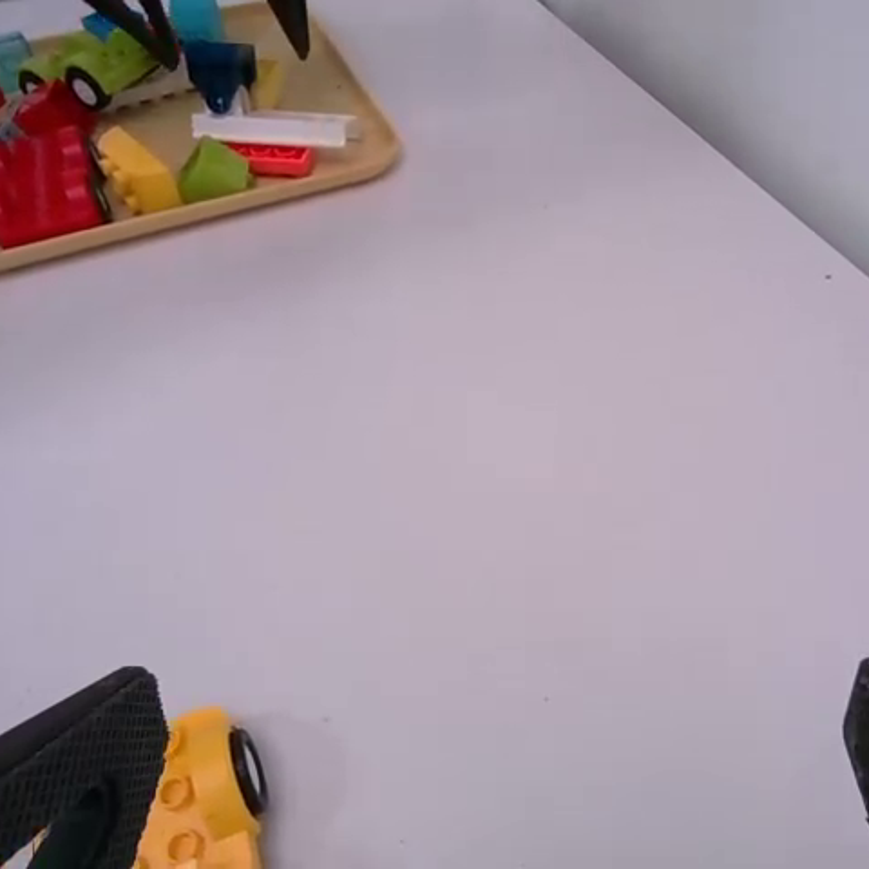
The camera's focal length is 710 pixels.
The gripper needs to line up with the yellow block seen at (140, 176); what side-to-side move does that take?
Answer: 20.4 centimetres left
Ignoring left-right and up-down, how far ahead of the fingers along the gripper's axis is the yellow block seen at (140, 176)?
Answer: 35.2 centimetres
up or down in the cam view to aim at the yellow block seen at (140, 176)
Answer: Up
